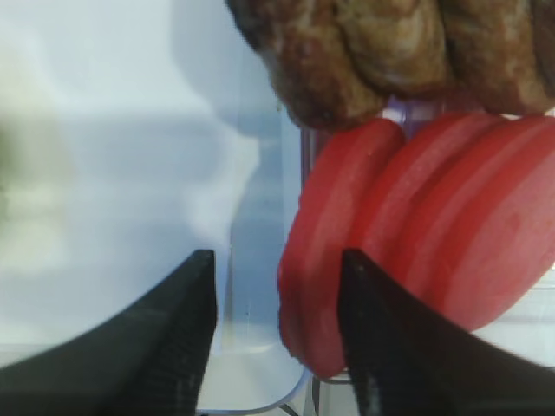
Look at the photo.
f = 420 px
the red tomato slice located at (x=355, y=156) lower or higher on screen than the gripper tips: higher
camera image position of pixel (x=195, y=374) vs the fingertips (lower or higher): lower
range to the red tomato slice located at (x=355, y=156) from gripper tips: 0.04m
